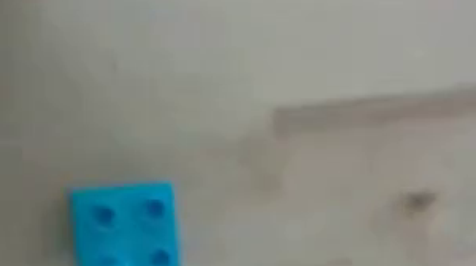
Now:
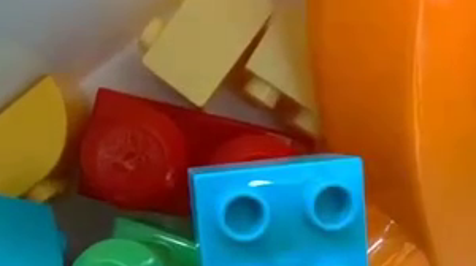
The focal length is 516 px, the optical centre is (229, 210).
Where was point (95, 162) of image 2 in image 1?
out of view
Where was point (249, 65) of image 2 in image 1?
out of view
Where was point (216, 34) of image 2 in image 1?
out of view
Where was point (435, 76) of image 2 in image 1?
out of view
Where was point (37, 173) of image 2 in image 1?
out of view
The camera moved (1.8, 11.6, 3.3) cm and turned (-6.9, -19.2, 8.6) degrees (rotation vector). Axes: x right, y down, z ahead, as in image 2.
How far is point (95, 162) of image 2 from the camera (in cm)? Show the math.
Same point in image 1: out of view, so can't triangulate
Estimated depth ≈ 13.0 cm
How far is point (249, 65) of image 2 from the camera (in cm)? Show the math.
Same point in image 1: out of view, so can't triangulate
Estimated depth ≈ 13.0 cm
